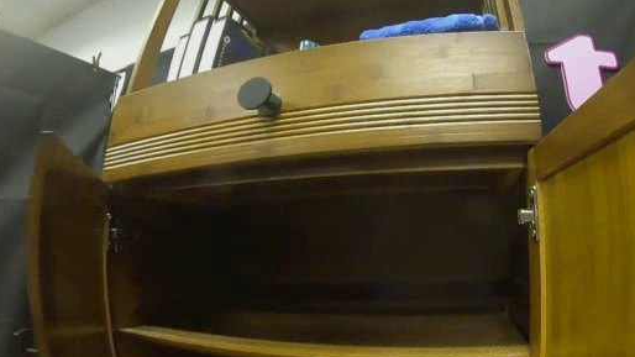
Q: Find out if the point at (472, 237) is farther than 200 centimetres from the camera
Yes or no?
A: no
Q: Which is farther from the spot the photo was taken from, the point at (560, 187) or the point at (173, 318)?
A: the point at (173, 318)
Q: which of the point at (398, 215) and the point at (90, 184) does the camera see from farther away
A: the point at (398, 215)
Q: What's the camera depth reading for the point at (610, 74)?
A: 72.2 centimetres
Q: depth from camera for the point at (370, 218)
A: 75.3 centimetres
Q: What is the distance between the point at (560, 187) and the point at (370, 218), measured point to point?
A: 51.2 centimetres
